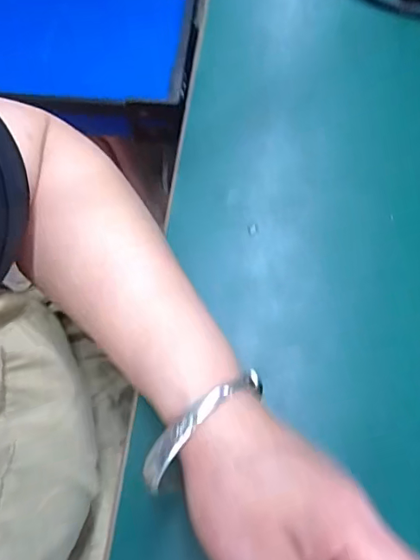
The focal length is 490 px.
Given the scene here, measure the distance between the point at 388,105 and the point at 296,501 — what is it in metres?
0.31

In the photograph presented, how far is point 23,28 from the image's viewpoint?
39.18 inches

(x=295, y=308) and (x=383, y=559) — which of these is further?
(x=295, y=308)

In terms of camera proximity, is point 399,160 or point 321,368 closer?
point 321,368

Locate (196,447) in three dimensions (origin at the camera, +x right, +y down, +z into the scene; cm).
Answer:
(-0.5, 6.6, 19.9)

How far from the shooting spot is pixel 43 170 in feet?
0.87

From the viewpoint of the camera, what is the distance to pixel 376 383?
11.83 inches

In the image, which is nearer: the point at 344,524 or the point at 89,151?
the point at 344,524

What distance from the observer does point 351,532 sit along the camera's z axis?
0.594 feet

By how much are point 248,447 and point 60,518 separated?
0.10 meters

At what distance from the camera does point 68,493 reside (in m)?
0.23

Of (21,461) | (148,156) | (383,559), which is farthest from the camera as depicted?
(148,156)

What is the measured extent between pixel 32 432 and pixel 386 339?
21.0cm

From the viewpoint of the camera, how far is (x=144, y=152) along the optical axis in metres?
0.64

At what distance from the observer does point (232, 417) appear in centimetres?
20.4

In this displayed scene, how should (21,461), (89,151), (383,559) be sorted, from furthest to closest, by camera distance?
(89,151) → (21,461) → (383,559)

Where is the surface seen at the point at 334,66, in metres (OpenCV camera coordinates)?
(0.101, -0.173, 0.383)

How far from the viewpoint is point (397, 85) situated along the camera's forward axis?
1.234ft

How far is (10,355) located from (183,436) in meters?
0.08

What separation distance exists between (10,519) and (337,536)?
0.13m

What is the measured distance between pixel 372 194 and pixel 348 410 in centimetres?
15.2

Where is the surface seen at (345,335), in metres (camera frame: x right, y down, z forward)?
(0.086, 0.035, 0.309)

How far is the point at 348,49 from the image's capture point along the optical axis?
1.271 feet
